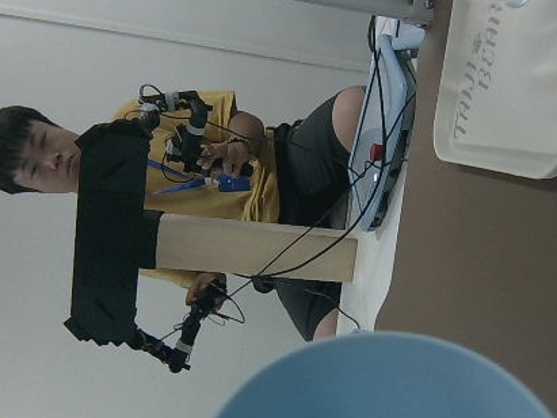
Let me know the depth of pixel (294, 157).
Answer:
5 ft.
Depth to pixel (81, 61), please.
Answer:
8 ft.
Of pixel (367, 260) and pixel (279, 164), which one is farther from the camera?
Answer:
Pixel (279, 164).
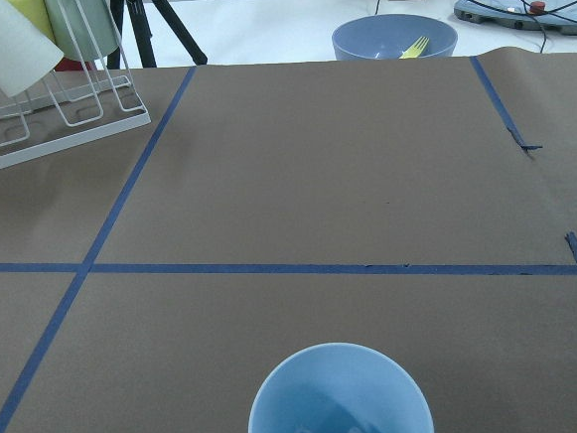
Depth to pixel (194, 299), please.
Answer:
1 ft.
